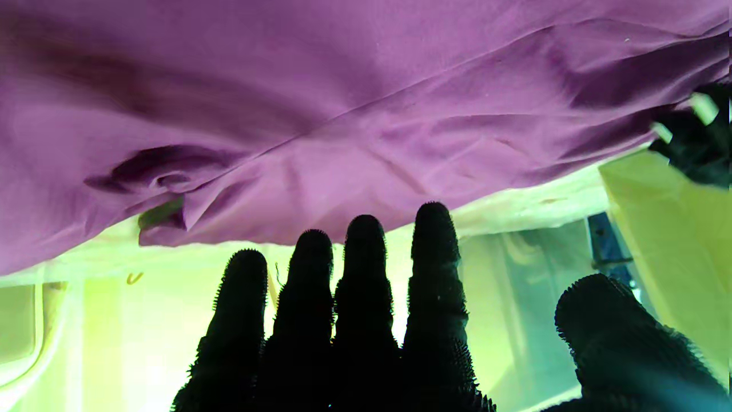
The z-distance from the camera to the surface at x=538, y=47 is 145 millimeters.
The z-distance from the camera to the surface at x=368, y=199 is 290 millimeters.
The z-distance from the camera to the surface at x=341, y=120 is 164 millimeters.
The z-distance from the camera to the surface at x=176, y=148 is 155 millimeters.
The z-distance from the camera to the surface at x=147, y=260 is 338 millimeters.
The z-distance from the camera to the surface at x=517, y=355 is 704 millimeters.
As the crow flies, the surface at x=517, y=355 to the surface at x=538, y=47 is 740 millimeters.
